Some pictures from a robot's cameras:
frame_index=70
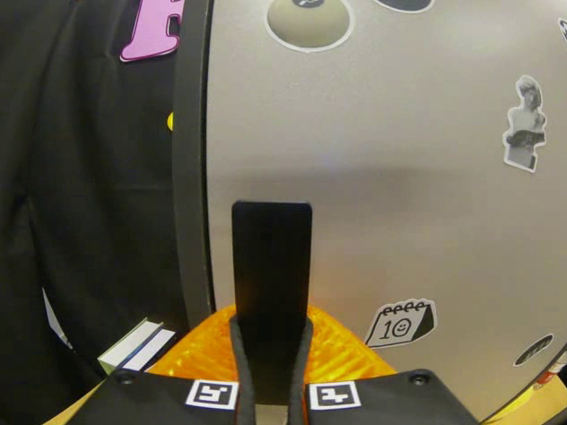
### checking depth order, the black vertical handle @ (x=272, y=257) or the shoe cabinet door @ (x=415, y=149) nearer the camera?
black vertical handle

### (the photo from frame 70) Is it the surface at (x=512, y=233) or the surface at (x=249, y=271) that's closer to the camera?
surface at (x=249, y=271)

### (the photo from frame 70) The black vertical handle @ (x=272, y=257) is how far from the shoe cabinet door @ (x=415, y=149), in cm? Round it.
9

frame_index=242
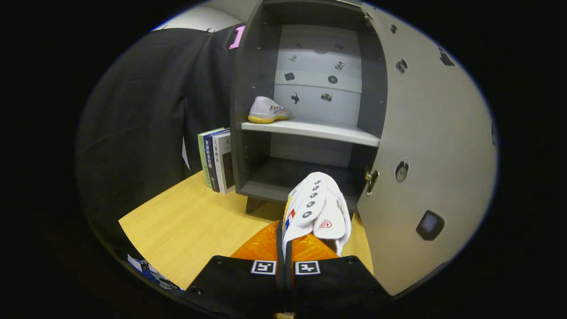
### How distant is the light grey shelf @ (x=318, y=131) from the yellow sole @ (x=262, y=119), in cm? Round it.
14

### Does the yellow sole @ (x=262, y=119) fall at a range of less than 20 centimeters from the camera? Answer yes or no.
No.

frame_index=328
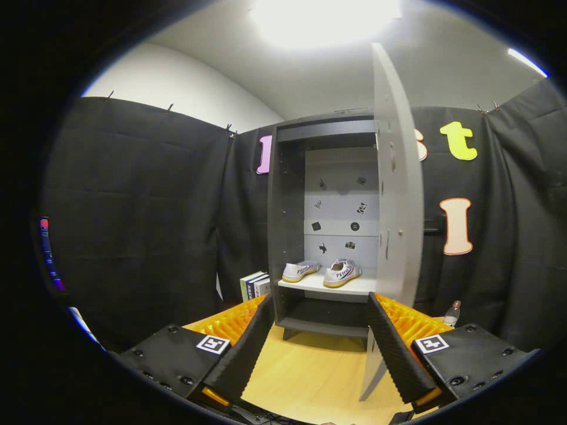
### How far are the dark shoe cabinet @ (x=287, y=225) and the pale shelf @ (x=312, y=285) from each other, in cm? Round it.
27

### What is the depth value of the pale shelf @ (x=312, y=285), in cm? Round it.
59

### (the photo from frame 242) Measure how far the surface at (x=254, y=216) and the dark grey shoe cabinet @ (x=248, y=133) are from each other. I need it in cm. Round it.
27

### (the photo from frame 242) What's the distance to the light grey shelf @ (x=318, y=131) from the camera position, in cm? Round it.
30

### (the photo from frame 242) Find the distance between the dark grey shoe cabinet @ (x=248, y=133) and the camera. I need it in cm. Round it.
36

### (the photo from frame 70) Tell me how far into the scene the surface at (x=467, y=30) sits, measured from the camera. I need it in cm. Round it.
11

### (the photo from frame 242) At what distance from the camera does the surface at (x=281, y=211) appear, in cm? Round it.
42

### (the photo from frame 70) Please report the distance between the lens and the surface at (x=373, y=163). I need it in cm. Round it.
14

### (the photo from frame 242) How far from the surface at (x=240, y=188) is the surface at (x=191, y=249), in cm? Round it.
24

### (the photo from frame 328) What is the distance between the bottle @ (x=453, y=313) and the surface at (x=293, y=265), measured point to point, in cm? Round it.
66

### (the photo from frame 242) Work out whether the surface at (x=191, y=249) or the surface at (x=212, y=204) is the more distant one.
surface at (x=212, y=204)

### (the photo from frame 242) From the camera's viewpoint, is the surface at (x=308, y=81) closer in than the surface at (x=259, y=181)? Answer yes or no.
No.

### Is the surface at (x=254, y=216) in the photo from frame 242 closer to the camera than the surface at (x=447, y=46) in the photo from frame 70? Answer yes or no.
No.

